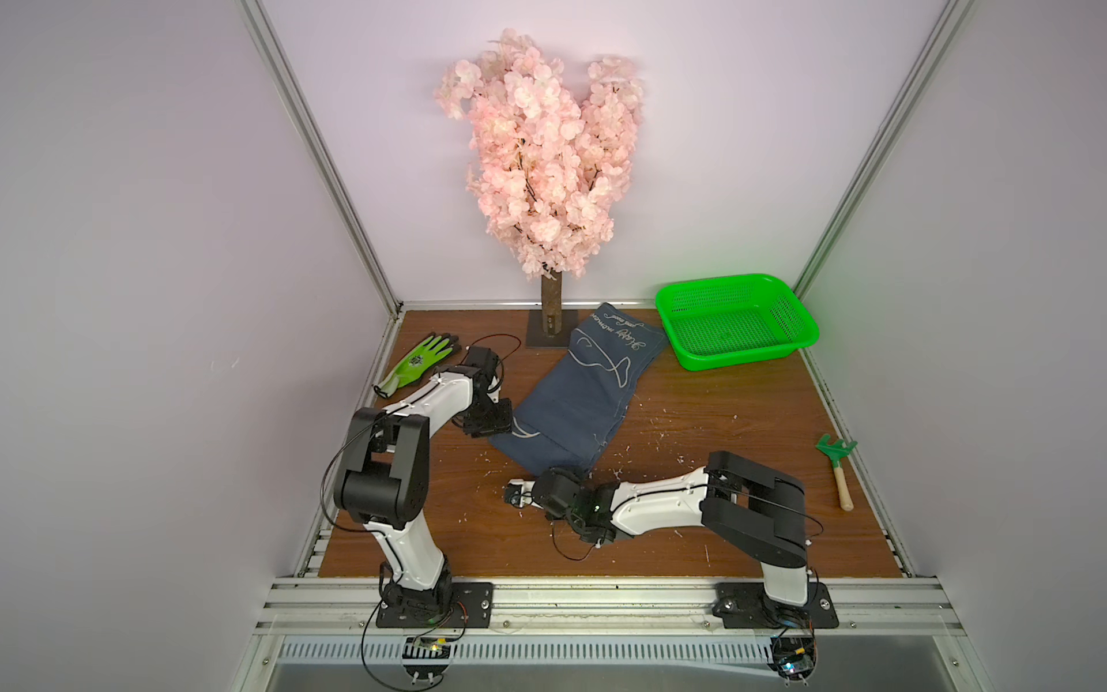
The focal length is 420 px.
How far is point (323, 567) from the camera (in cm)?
80.7
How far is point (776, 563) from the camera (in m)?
0.487
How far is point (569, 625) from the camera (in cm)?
74.1
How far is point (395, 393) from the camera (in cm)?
103.9
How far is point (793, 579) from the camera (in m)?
0.565
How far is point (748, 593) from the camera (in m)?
0.755
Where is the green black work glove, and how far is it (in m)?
(429, 351), 1.115 m
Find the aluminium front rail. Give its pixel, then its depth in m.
(673, 608), 0.760 m
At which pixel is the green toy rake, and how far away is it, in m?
(831, 447), 0.940 m
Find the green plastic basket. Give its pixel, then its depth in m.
(731, 321), 1.190 m
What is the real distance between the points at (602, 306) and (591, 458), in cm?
47.3
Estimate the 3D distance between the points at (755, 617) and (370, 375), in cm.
104.1
